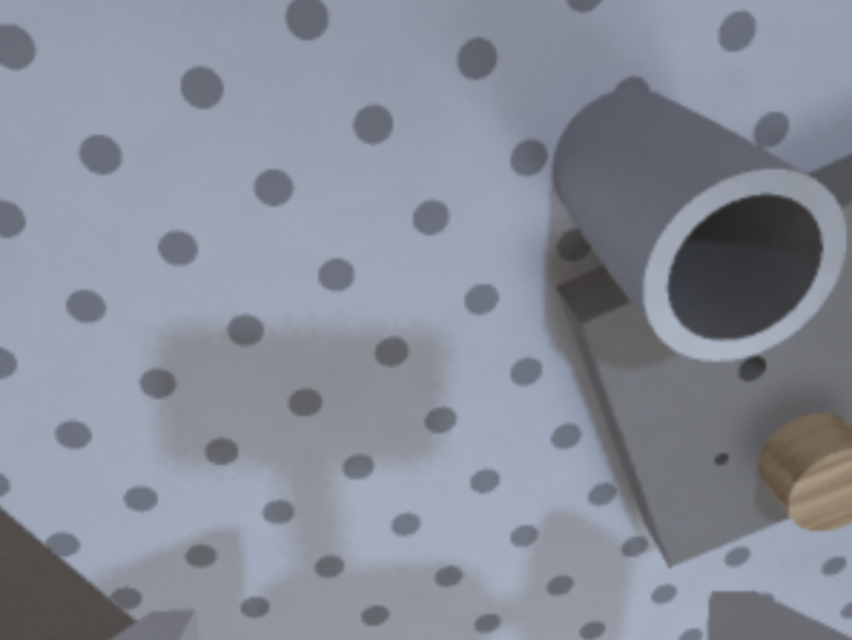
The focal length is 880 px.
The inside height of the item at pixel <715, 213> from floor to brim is 0.053 m.
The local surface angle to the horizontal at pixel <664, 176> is 89 deg.
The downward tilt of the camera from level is 59 deg.
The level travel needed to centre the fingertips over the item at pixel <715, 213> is 0.074 m.
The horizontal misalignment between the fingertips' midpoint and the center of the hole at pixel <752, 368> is 0.087 m.
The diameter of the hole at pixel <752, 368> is 0.007 m.
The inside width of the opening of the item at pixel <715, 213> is 0.027 m.
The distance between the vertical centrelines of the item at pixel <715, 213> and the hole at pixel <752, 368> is 0.057 m.
